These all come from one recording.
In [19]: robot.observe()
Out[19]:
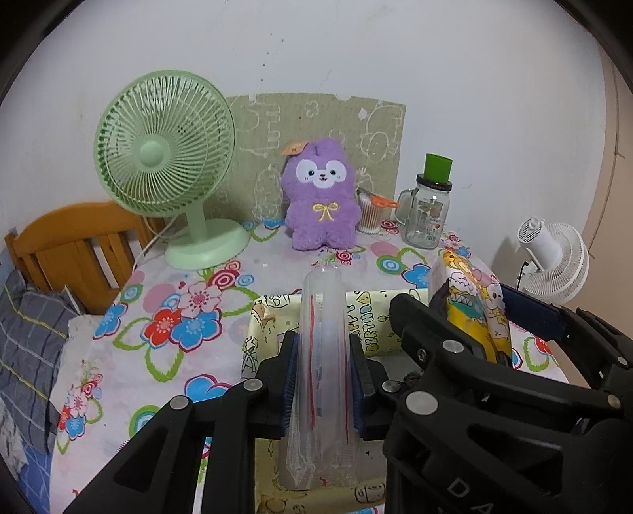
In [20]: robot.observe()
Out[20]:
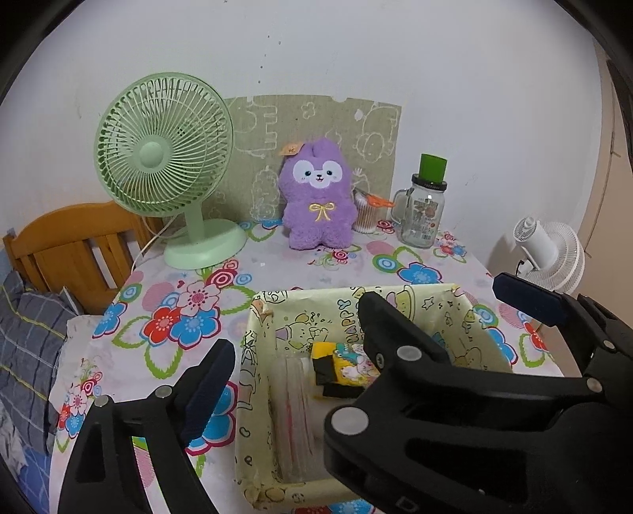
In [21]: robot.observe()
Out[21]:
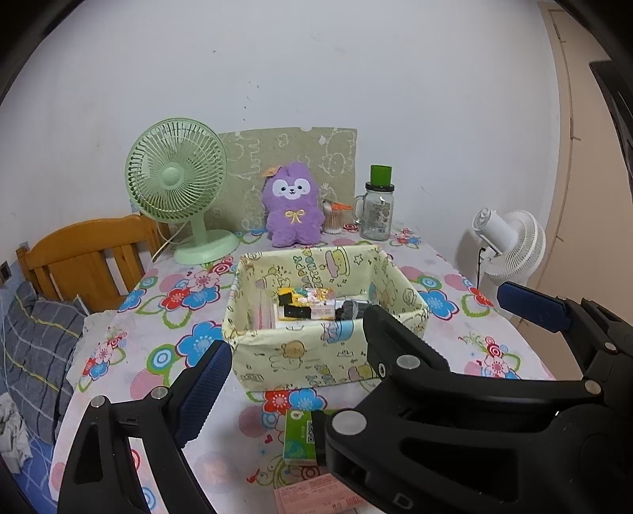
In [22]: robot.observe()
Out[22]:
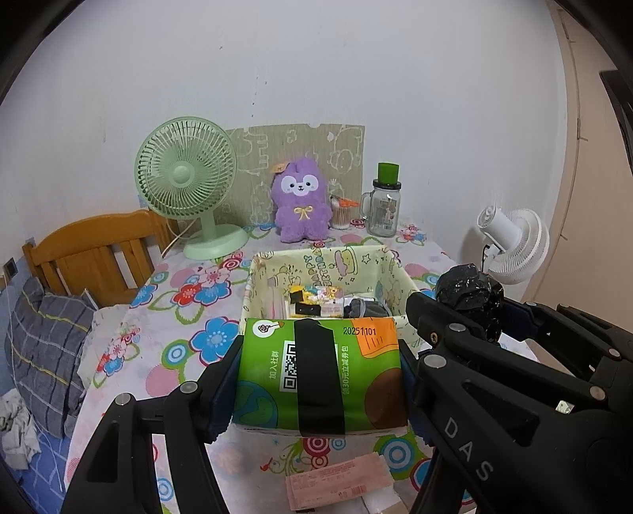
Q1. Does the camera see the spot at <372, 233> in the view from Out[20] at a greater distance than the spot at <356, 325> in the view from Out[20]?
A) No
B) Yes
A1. B) Yes

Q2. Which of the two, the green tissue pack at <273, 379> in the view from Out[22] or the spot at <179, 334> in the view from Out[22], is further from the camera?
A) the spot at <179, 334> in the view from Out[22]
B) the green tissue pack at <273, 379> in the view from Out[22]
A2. A) the spot at <179, 334> in the view from Out[22]

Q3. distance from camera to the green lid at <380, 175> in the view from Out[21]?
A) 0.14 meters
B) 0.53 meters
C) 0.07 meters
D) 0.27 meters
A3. B) 0.53 meters

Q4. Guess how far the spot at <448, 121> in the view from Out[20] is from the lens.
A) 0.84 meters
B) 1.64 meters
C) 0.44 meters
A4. C) 0.44 meters

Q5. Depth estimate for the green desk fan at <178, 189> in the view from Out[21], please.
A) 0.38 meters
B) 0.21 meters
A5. A) 0.38 meters

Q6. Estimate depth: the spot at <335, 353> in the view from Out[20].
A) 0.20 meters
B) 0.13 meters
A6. A) 0.20 meters

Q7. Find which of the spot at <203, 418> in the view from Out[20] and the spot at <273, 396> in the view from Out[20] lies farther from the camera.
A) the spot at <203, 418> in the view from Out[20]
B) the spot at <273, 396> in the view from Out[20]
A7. B) the spot at <273, 396> in the view from Out[20]

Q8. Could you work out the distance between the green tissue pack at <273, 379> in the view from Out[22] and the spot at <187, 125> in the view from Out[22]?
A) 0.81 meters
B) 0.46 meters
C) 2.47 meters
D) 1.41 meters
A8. B) 0.46 meters

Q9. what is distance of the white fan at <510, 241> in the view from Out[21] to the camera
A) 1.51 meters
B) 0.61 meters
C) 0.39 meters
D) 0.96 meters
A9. B) 0.61 meters

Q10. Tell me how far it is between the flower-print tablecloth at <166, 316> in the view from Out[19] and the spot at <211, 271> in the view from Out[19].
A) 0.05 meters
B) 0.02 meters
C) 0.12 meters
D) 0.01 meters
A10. C) 0.12 meters

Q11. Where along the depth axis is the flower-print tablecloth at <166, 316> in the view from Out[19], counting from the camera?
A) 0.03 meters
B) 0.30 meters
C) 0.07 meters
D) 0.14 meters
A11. B) 0.30 meters

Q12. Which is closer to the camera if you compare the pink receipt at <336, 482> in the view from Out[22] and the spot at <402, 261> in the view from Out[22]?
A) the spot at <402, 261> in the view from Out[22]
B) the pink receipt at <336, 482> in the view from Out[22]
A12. B) the pink receipt at <336, 482> in the view from Out[22]

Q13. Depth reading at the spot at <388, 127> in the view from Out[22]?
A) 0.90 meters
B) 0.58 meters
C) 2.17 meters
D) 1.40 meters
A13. B) 0.58 meters

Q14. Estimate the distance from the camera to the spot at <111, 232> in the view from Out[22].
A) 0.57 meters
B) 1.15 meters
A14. A) 0.57 meters

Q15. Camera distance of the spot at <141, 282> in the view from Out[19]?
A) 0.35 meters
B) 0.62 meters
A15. A) 0.35 meters

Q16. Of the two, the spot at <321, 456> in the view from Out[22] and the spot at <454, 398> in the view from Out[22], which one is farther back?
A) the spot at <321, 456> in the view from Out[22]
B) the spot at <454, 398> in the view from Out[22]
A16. A) the spot at <321, 456> in the view from Out[22]

